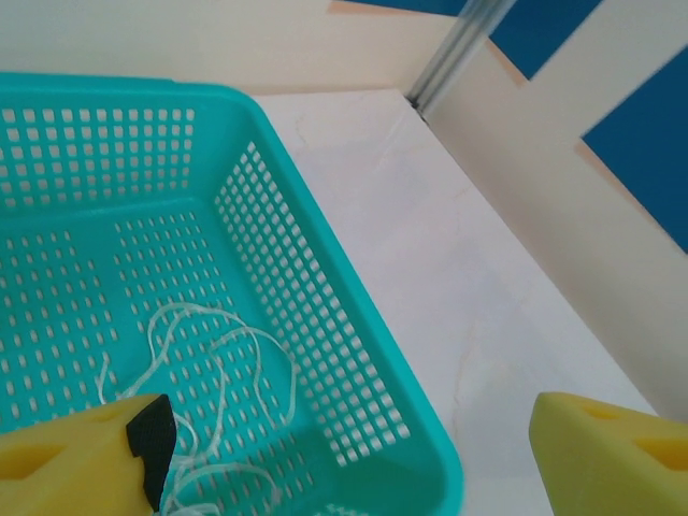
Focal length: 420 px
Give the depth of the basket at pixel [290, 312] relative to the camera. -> It's about 32.8 centimeters away.
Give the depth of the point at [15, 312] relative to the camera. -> It's about 28.0 centimeters away.
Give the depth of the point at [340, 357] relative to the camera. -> It's about 29.8 centimeters away.
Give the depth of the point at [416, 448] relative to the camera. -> It's about 25.9 centimeters away.
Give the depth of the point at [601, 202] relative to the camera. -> It's about 57.7 centimeters away.
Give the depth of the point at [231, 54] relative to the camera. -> It's about 45.5 centimeters away.
